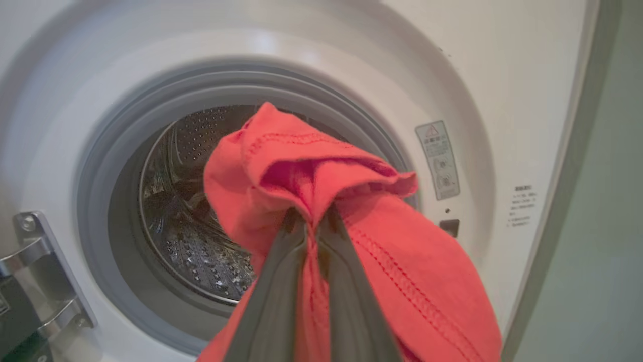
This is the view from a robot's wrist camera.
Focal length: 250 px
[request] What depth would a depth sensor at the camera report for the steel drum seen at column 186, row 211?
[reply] 53.0 cm
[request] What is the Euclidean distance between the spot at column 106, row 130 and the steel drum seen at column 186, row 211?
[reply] 38.1 cm
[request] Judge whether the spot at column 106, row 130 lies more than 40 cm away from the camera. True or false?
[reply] false
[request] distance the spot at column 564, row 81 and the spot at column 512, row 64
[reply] 5.6 cm
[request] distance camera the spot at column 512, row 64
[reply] 18.6 cm
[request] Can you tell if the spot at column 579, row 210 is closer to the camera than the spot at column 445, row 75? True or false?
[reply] false
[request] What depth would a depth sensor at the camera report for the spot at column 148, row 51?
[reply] 17.0 cm
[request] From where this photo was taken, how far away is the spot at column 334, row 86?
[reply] 19.2 cm
